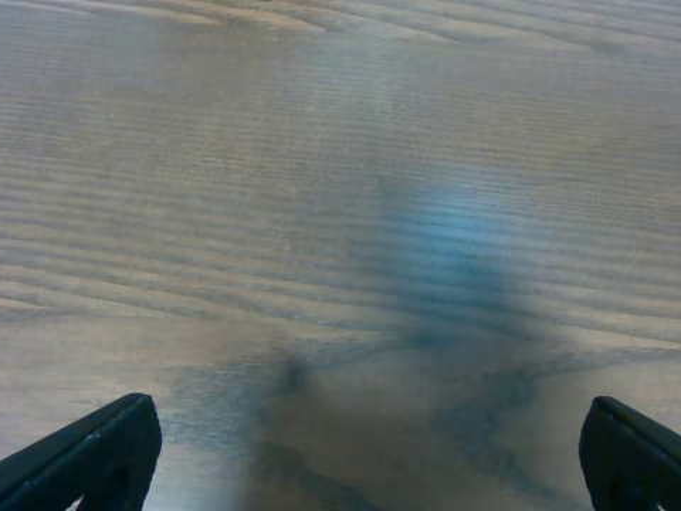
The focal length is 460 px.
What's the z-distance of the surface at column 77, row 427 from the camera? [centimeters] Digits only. 7.7
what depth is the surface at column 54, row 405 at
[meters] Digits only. 0.174
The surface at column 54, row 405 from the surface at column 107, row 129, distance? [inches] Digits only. 5.2
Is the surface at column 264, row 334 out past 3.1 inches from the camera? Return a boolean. true
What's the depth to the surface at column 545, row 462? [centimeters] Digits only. 16.4
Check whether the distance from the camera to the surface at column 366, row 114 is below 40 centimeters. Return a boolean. true
